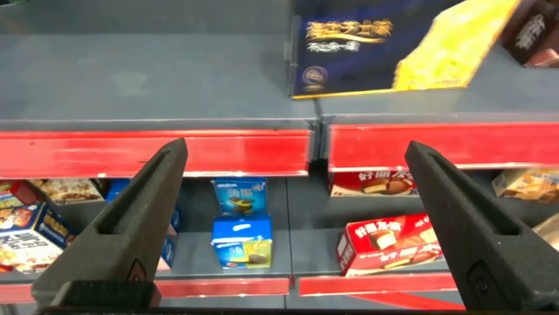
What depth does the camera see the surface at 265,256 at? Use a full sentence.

Along the camera's viewing axis, the surface at 265,256 is 0.509 meters out.

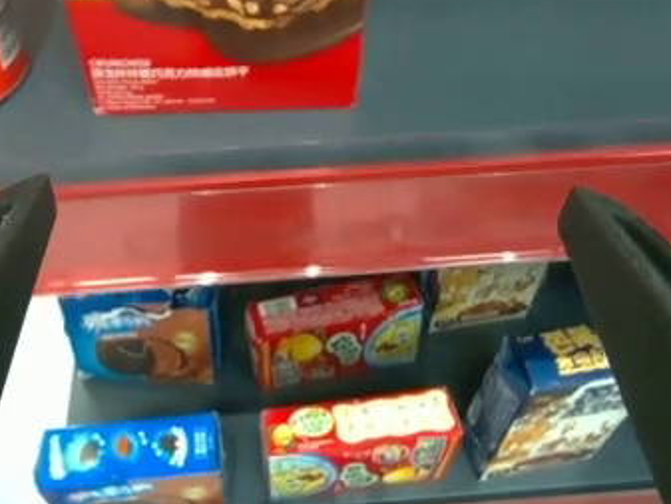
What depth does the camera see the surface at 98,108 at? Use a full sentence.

Along the camera's viewing axis, the surface at 98,108 is 0.224 meters out.

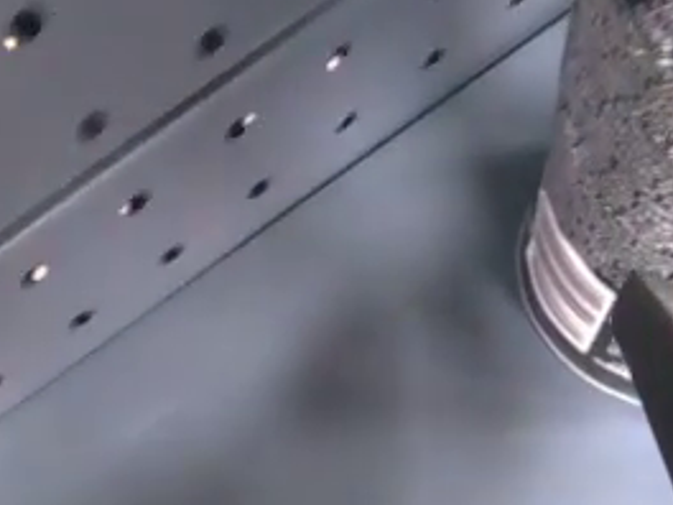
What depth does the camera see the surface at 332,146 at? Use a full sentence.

Along the camera's viewing axis, the surface at 332,146 is 0.186 meters out.

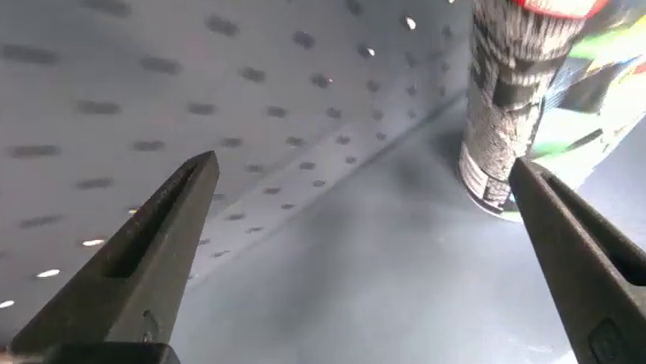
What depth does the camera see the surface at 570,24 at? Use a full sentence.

Along the camera's viewing axis, the surface at 570,24 is 0.100 meters out.

